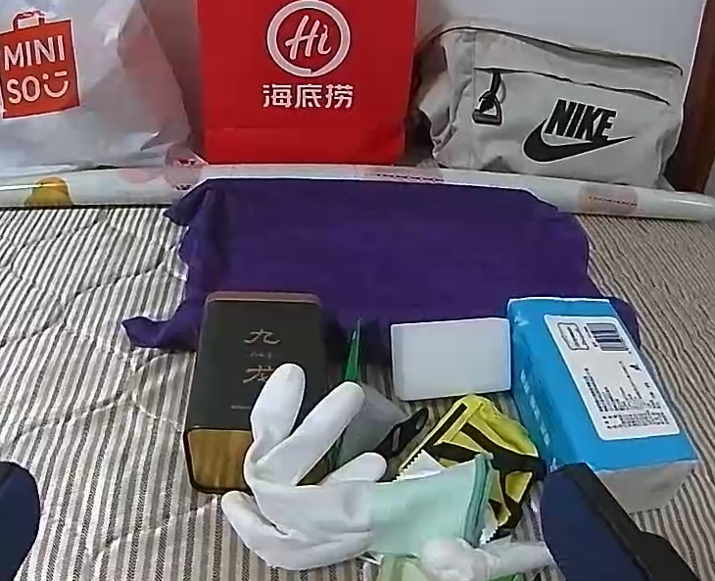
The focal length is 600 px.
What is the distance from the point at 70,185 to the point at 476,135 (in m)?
0.44

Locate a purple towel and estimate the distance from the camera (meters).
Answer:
[381,242], 0.562 meters

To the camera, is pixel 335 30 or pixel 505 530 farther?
pixel 335 30

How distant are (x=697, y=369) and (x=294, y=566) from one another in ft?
1.28

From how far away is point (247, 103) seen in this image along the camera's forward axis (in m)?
0.61

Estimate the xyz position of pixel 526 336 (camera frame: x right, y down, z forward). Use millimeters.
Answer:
(116, 31, 400)

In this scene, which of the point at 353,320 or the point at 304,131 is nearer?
the point at 353,320

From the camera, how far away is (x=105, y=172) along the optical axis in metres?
0.56

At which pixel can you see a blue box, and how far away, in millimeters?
(595, 388), 356 millimeters

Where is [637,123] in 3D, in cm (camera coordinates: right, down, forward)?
(33.9, -19.7, 64.9)

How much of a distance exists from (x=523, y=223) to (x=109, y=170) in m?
0.42

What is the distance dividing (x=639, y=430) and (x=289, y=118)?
471 mm

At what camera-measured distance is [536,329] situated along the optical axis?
39.9cm

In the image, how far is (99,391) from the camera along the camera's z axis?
39.1cm

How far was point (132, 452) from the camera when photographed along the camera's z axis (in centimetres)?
35.3

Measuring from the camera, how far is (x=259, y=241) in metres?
0.55

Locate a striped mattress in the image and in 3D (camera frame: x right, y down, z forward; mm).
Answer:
(68, 360), at (-215, 52, 410)

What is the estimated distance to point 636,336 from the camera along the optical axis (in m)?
0.46

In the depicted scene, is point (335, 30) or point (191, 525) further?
point (335, 30)

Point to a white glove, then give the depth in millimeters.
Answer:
(316, 518), 278 millimeters

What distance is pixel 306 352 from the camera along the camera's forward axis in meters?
0.36
